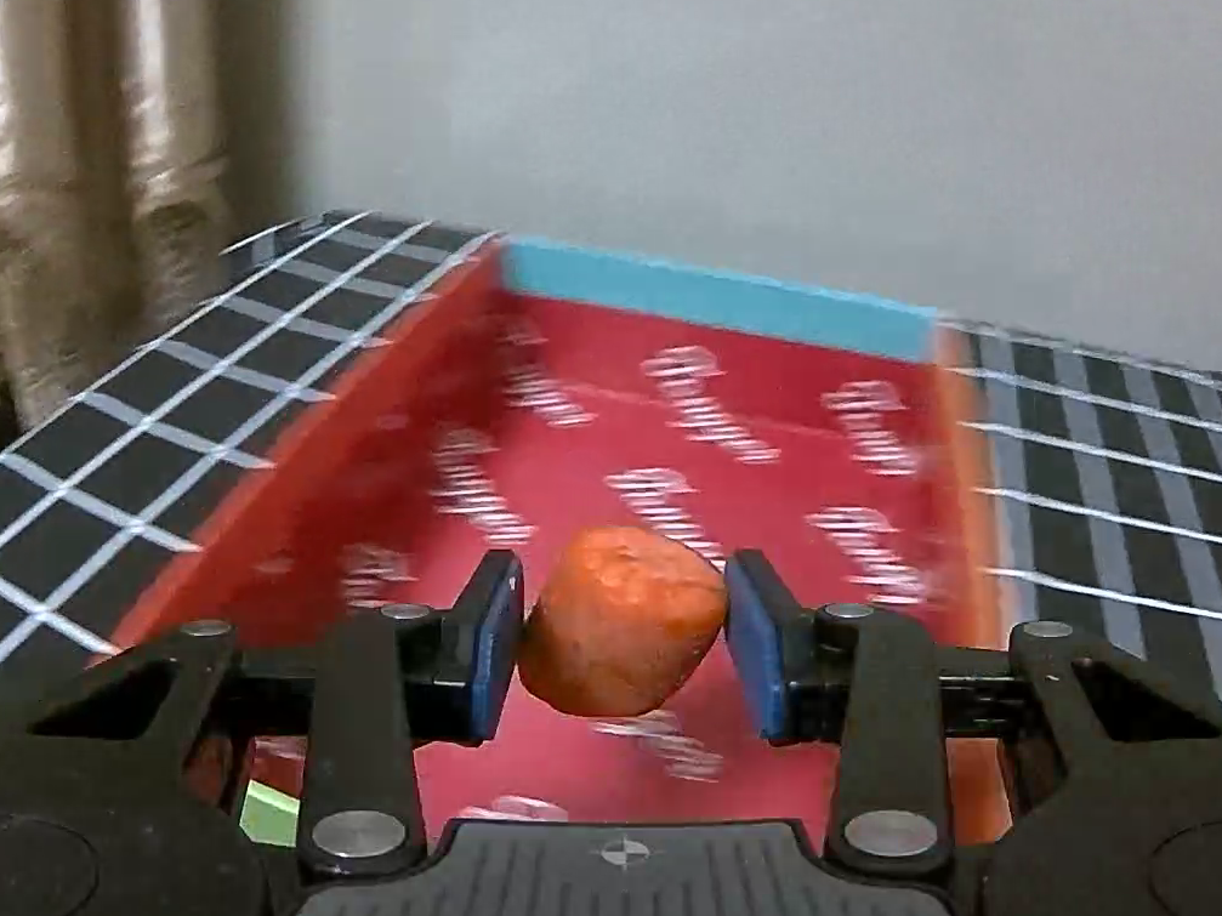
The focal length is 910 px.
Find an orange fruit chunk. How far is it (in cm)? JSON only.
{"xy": [623, 637], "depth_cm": 13.1}
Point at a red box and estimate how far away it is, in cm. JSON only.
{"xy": [725, 437], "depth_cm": 33.2}
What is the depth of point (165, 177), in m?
0.497
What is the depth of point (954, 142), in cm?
44.4
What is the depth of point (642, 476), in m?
0.308
